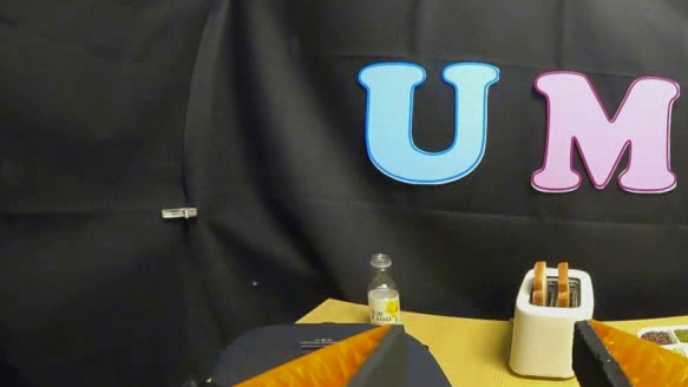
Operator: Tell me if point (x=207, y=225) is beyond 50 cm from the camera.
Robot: Yes.
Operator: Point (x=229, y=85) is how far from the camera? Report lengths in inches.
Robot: 39.3 in.
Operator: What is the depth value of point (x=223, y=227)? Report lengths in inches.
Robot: 39.4 in.
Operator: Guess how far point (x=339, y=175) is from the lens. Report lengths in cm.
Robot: 88.6 cm.
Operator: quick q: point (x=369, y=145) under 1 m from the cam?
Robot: Yes.
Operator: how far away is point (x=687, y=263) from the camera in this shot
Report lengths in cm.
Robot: 59.3 cm.
